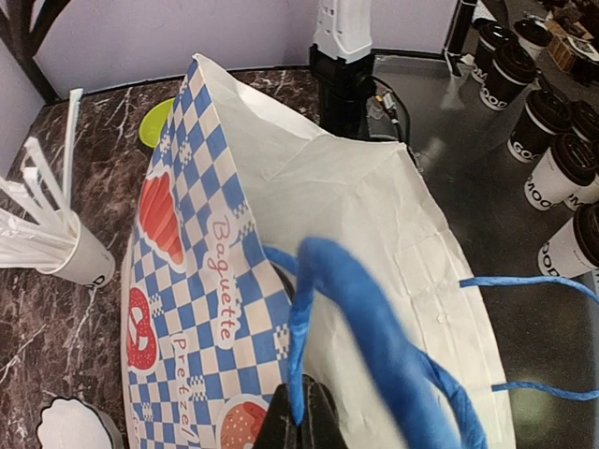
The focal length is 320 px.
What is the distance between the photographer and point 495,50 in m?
0.431

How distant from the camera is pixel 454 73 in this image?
56.3 cm

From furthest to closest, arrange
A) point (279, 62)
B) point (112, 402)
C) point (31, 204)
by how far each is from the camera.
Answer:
point (279, 62), point (112, 402), point (31, 204)

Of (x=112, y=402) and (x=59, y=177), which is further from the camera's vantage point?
(x=59, y=177)

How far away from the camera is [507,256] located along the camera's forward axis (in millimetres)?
391

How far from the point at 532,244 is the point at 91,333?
666 mm

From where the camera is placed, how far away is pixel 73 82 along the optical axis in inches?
25.88

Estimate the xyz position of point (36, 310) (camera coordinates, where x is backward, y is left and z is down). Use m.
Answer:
(-0.397, 0.416, 0.138)

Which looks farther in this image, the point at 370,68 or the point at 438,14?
the point at 438,14

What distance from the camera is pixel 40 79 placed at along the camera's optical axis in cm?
61.0

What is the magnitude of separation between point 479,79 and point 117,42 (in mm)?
793

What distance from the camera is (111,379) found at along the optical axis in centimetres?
35.3

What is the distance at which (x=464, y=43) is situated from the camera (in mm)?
544

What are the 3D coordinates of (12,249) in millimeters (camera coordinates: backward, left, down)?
(-242, 287, 24)

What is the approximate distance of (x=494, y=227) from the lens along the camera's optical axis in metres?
0.412

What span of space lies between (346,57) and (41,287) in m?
0.575

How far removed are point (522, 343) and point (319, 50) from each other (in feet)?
1.562
